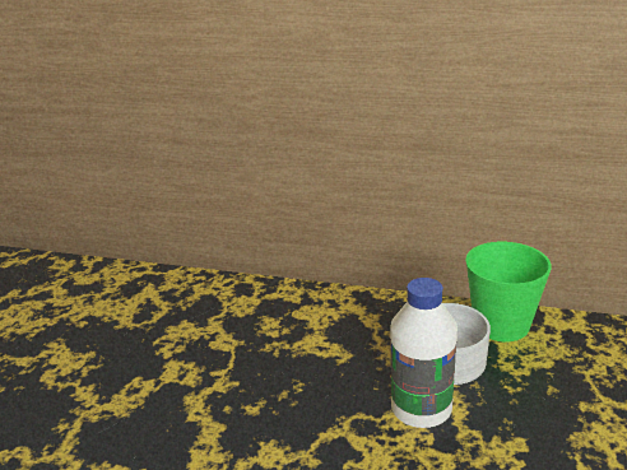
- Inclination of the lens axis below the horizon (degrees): 28
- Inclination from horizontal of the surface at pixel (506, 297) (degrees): 81
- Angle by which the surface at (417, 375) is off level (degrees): 90
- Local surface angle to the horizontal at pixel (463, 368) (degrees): 89
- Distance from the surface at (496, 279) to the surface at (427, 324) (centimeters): 21.5
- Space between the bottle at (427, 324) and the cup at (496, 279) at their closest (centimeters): 8.5
